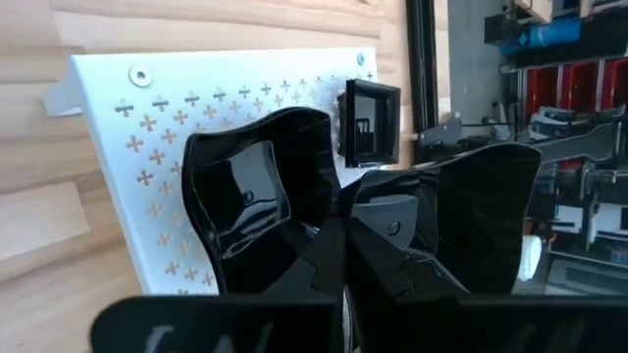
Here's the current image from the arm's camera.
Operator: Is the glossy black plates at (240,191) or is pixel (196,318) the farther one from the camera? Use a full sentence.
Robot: Seen from the camera, of the glossy black plates at (240,191) and pixel (196,318) the further one is the glossy black plates at (240,191).
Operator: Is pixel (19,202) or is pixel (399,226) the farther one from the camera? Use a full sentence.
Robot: Seen from the camera, of pixel (19,202) and pixel (399,226) the further one is pixel (19,202).
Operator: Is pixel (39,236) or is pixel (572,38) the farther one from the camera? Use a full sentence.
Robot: Seen from the camera, of pixel (39,236) and pixel (572,38) the further one is pixel (572,38).
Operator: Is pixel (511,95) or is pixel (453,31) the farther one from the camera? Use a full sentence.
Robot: Seen from the camera, of pixel (511,95) and pixel (453,31) the further one is pixel (511,95).
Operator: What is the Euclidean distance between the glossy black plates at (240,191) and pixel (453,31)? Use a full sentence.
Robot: In the real scene, the glossy black plates at (240,191) and pixel (453,31) are separated by 3.125 m, point to point.
